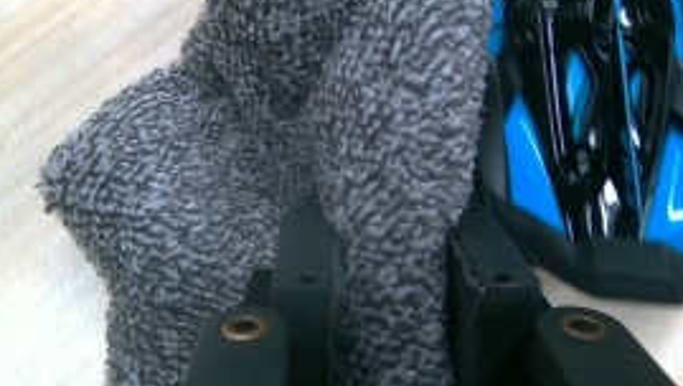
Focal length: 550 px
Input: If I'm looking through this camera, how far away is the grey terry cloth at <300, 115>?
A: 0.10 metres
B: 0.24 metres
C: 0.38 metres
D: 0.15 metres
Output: A: 0.10 metres
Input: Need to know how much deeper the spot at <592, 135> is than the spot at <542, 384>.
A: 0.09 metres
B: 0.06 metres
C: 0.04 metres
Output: B: 0.06 metres
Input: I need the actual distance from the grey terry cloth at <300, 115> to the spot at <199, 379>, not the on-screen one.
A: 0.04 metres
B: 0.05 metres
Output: B: 0.05 metres
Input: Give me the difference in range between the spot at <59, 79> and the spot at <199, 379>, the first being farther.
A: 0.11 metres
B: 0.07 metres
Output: B: 0.07 metres
